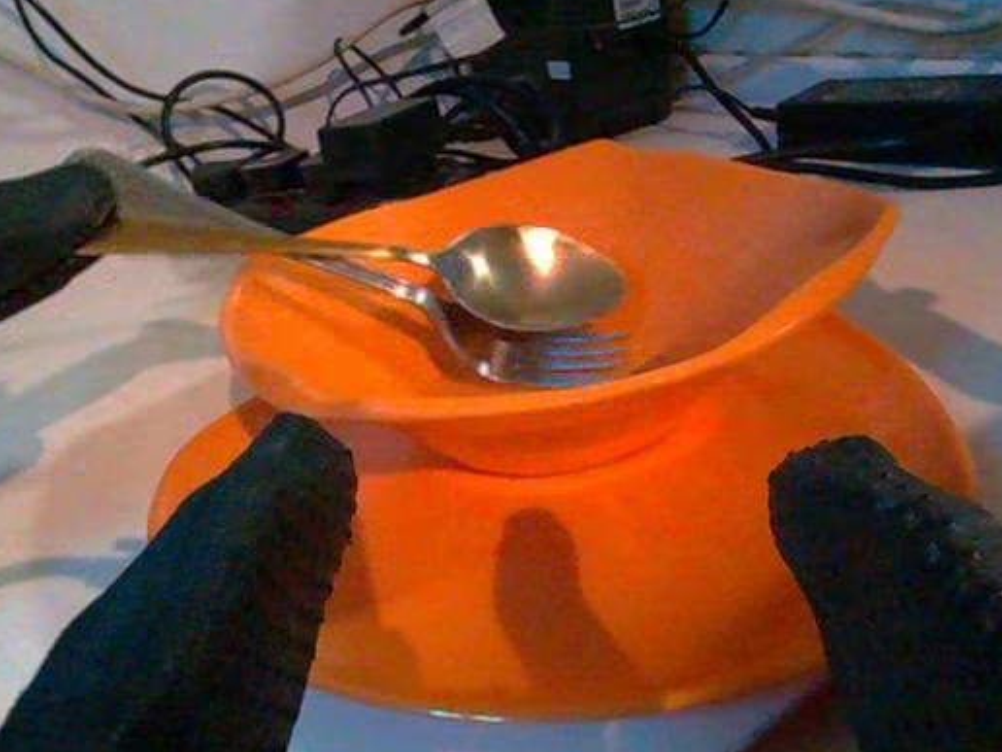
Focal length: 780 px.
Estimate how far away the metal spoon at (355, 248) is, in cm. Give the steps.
Real span: about 15.8 cm
Endpoints: (119, 207), (622, 295)
Span in pixels = sqrt((622 - 119)^2 + (295 - 207)^2) = 511 px
Depth = focal length * real span / span in pixels = 780 * 15.8 / 511 = 24.1 cm
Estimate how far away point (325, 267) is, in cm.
26.3
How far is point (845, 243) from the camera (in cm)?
20.7
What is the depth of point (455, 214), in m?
0.304
